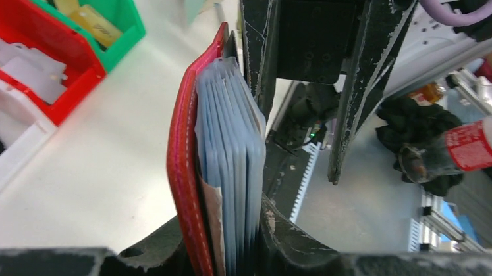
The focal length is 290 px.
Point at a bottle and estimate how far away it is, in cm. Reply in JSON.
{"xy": [468, 149], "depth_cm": 62.1}
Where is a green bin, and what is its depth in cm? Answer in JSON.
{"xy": [127, 21], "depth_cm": 49.9}
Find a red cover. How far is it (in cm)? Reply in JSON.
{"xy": [181, 146], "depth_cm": 6.5}
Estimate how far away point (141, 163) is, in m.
0.47
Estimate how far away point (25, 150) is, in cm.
36.8
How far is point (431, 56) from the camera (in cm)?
73.2
